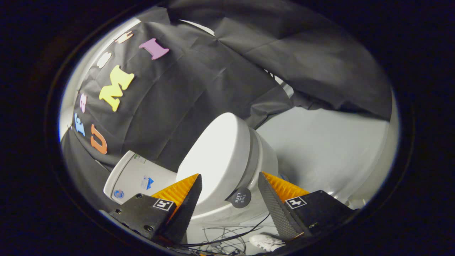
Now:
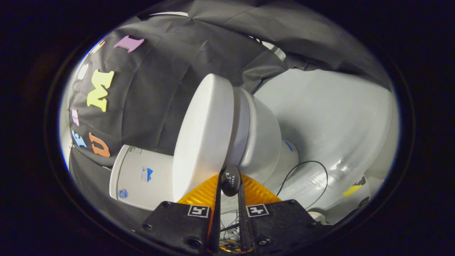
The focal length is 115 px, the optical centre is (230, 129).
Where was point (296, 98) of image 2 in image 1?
[296, 136]
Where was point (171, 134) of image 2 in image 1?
[172, 151]
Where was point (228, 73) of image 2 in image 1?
[238, 105]
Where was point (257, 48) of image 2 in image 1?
[269, 83]
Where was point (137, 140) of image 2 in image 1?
[138, 147]
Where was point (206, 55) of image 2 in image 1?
[221, 83]
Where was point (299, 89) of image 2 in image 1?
[300, 128]
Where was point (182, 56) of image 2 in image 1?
[200, 79]
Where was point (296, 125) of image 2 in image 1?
[292, 160]
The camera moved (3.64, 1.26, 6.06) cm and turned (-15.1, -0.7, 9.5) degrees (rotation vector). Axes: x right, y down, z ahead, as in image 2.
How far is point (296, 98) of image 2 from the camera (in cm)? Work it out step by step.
Match in image 1: (296, 136)
Lens distortion: too large to triangulate
Estimated depth ≈ 47.3 cm
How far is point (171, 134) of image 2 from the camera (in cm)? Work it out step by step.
Match in image 1: (172, 151)
Lens distortion: too large to triangulate
Estimated depth ≈ 100.1 cm
